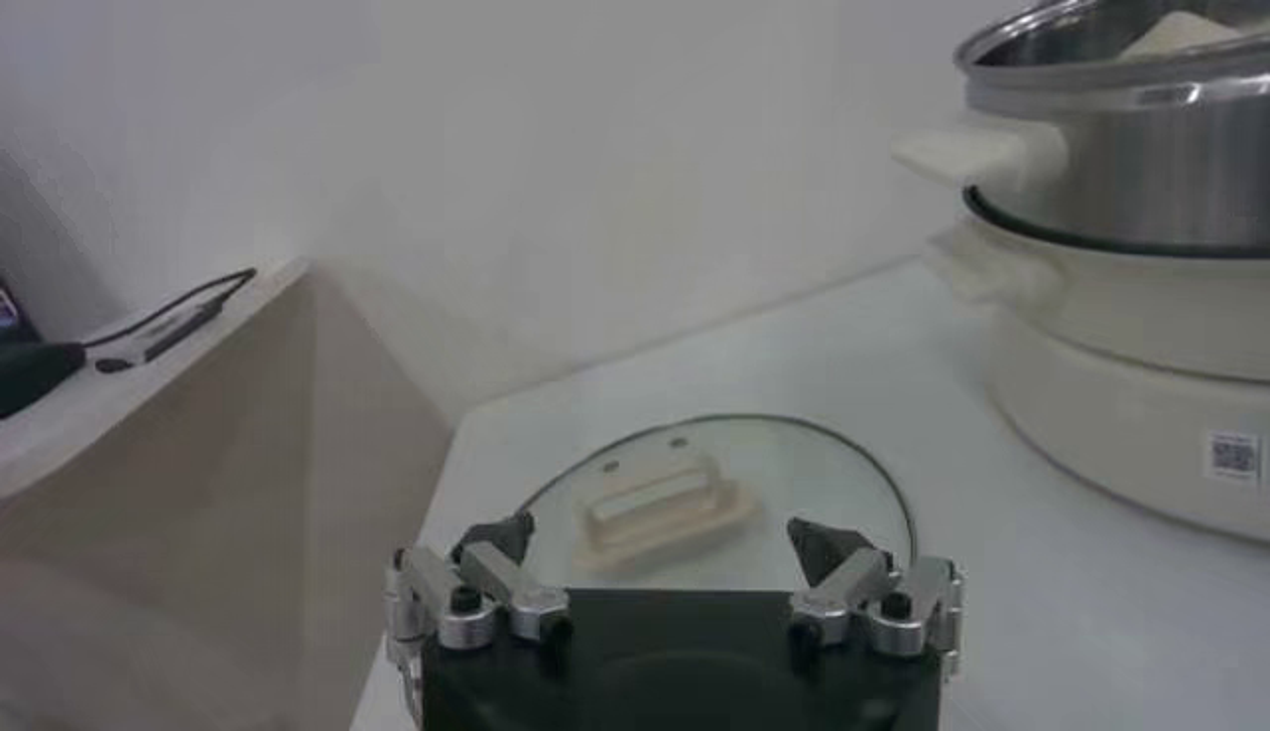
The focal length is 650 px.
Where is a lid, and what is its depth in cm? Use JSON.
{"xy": [663, 517], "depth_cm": 38.9}
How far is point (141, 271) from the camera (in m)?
0.63
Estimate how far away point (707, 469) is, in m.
0.39
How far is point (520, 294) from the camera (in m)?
0.65
